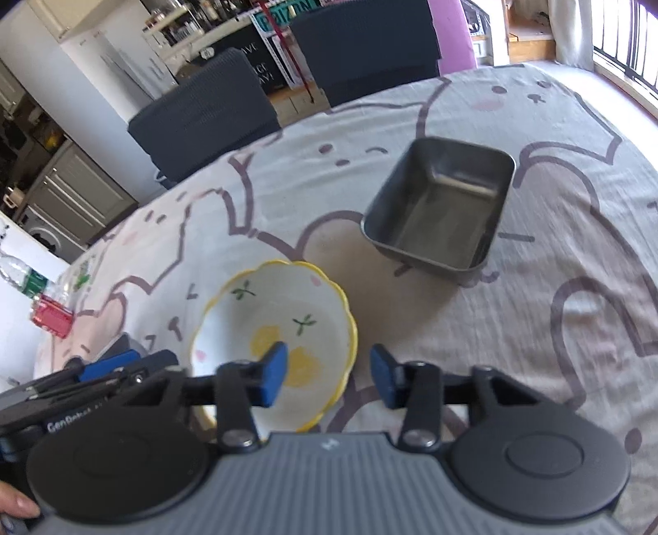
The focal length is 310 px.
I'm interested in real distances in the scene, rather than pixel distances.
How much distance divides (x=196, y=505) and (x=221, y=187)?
45.4cm

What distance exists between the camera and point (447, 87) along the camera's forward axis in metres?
0.377

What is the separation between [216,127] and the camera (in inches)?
30.05

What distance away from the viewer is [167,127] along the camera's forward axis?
706 mm

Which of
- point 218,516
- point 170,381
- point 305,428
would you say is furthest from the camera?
point 305,428

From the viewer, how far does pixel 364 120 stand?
15.66 inches

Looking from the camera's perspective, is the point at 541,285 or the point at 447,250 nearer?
the point at 541,285

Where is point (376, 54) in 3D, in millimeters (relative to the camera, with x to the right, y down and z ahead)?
(137, -648, 700)

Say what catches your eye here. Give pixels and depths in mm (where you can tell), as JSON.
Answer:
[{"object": "rectangular steel tray", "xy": [442, 209], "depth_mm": 285}, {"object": "water bottle", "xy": [21, 278]}, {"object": "red can", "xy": [51, 319]}]

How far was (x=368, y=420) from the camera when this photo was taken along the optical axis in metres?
0.220

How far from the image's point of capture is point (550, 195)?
0.803ft

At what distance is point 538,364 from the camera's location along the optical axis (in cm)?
18.9

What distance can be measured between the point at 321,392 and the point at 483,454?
0.654 ft

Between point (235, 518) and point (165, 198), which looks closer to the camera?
point (235, 518)

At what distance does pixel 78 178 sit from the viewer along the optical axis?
1737mm

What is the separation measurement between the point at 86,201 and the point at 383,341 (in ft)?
9.156

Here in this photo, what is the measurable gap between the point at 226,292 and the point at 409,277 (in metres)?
0.169

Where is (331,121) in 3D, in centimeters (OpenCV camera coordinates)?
(0.4, -24.0, 42.2)
